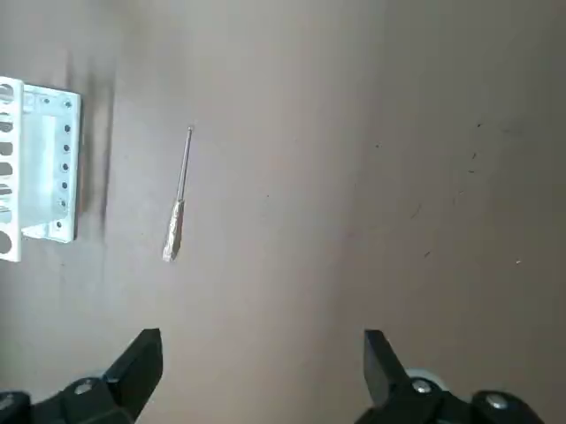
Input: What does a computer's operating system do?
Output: It manages the computer's hardware and lets other programs run.
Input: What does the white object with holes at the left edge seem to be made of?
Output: It looks like it is made of plastic.
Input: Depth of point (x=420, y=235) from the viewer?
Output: about 17.5 inches
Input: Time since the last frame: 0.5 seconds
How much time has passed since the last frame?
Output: 0.5 seconds
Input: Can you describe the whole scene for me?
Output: A plain, slightly shiny brownish-grey surface fills most of the view, with a few small dark specks on it. A white rack-like object with round holes sits at the left edge, and a thin silvery tool lies to the right of it. Two black gripper fingers reach in from the bottom.
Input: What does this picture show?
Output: It shows a mostly bare surface with a holed white object and a slim tool on it, seen from above with black gripper fingers at the bottom.
